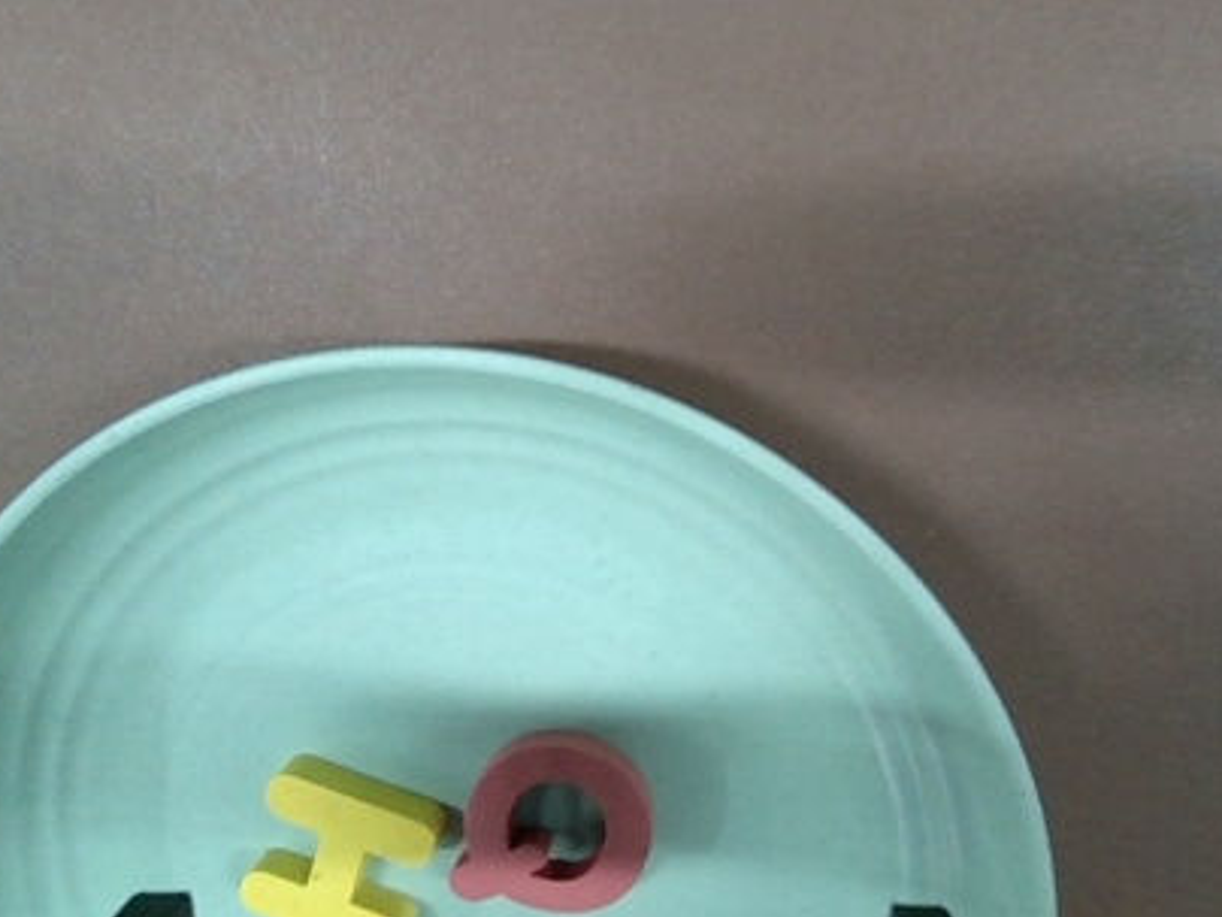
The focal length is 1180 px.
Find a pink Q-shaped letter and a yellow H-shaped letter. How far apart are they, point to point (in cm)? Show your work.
Pink Q-shaped letter: pixel (509, 861), depth ~ 20.5 cm
Yellow H-shaped letter: pixel (322, 897), depth ~ 21.1 cm
Difference in the image plane ~ 3.5 cm
Depth difference = 21.1 - 20.5 = 0.6 cm
Distance = sqrt(difference in the image plane**2 + depth difference**2) = sqrt(3.5**2 + 0.6**2) = 3.6 cm
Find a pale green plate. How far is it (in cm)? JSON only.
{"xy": [388, 564], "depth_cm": 20.3}
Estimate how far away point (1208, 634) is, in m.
0.20
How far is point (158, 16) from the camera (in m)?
0.19
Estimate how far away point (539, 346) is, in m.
0.20
